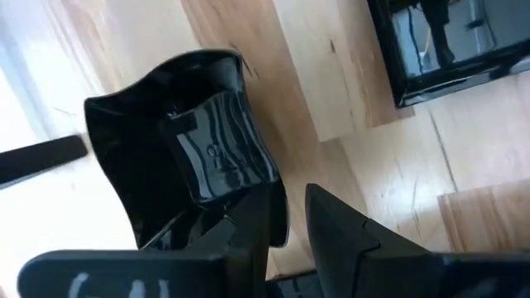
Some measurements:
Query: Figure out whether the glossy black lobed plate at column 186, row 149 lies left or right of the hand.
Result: left
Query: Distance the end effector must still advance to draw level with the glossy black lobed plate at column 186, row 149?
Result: 4.0 centimeters
